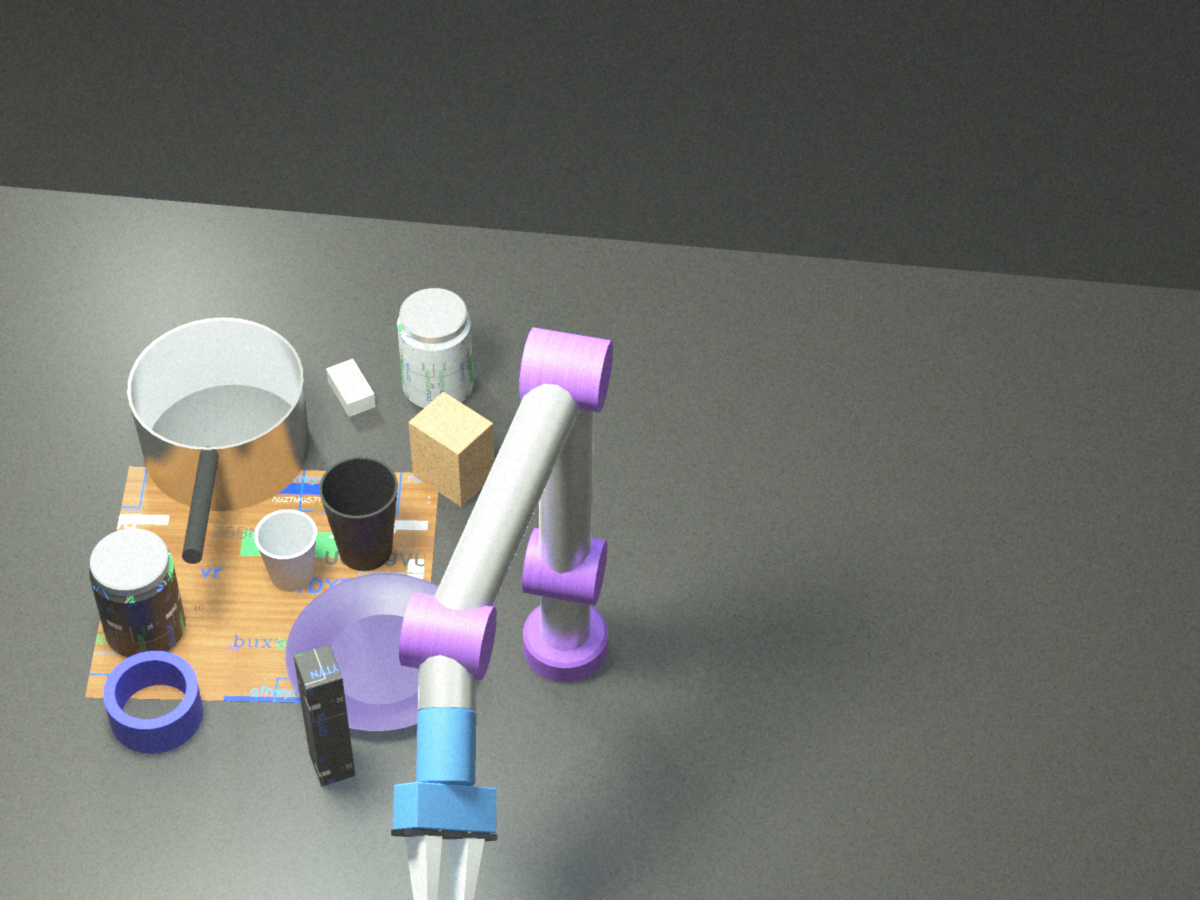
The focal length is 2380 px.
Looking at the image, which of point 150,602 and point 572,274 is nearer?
point 150,602

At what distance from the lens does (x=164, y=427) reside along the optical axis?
9.247 feet

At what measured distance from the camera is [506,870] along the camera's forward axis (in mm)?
2447

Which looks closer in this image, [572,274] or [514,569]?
[514,569]

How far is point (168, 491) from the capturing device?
2.747 meters

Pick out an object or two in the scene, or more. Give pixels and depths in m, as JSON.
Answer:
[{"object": "box", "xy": [325, 715], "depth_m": 2.413}]

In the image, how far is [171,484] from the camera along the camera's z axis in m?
2.729

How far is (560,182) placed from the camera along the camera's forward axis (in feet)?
13.699

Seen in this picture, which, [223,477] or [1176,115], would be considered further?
[1176,115]

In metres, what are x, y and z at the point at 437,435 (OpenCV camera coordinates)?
(-0.184, -0.016, 2.693)

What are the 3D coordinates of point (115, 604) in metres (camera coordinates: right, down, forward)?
(-0.515, 0.164, 2.528)

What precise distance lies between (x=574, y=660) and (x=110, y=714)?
1.627 feet

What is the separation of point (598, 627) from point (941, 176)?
1833 millimetres

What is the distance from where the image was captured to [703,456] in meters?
2.803

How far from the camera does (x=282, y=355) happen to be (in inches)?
109.57

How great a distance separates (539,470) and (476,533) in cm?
8.4

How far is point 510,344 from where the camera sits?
9.561 feet

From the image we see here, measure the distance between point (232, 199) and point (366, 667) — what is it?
1.725 metres
